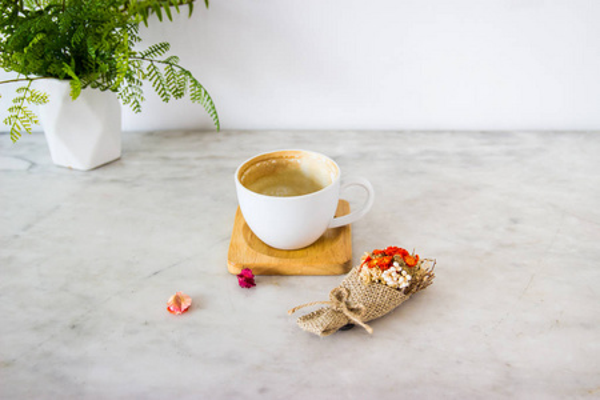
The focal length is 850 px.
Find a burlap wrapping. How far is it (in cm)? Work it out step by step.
Pixel: (358, 303)
Edges: (298, 323), (434, 275)
Size in pixels = √((434 − 298)² + (323 − 275)²) = 144 px
True size ≈ 11.7 cm
Distance from the camera = focal length × true size / size in pixels = 850 × 11.7 / 144 = 69.1 cm
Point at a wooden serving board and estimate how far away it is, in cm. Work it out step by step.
Pixel: (291, 260)
Edges: (228, 254), (351, 250)
Size in pixels = √((351 − 228)² + (254 − 250)²) = 123 px
True size ≈ 10.9 cm
Distance from the camera = focal length × true size / size in pixels = 850 × 10.9 / 123 = 75.3 cm
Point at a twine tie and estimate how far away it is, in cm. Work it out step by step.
Pixel: (342, 307)
Edges: (290, 310), (364, 314)
Size in pixels = √((364 − 290)² + (314 − 310)²) = 74 px
True size ≈ 6.1 cm
Distance from the camera = focal length × true size / size in pixels = 850 × 6.1 / 74 = 70.1 cm
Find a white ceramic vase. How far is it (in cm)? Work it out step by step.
Pixel: (80, 126)
Edges: (44, 79), (110, 162)
Size in pixels = √((110 − 44)² + (162 − 79)²) = 106 px
True size ≈ 11.2 cm
Distance from the camera = focal length × true size / size in pixels = 850 × 11.2 / 106 = 89.8 cm
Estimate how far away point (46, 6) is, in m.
0.855
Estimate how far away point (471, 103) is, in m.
0.983
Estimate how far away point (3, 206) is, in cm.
86.8
